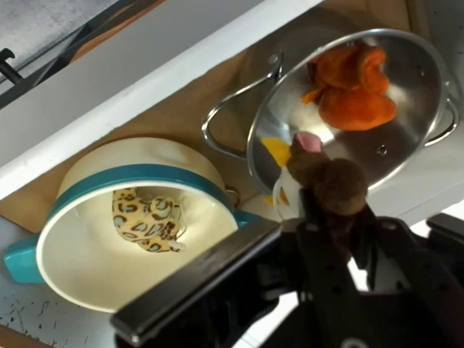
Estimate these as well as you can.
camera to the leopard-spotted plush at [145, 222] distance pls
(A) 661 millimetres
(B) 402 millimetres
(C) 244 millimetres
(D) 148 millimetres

(C) 244 millimetres

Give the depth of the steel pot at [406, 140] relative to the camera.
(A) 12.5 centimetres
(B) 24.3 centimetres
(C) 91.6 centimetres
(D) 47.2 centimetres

(B) 24.3 centimetres

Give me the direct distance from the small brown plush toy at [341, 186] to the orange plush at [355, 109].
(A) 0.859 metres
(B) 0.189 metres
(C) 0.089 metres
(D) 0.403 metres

(C) 0.089 metres

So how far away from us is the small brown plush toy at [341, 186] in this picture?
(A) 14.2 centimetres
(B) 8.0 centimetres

(A) 14.2 centimetres

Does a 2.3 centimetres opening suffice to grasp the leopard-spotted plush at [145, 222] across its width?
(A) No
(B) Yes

(A) No

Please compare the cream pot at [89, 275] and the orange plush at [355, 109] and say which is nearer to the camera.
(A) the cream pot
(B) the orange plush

(B) the orange plush

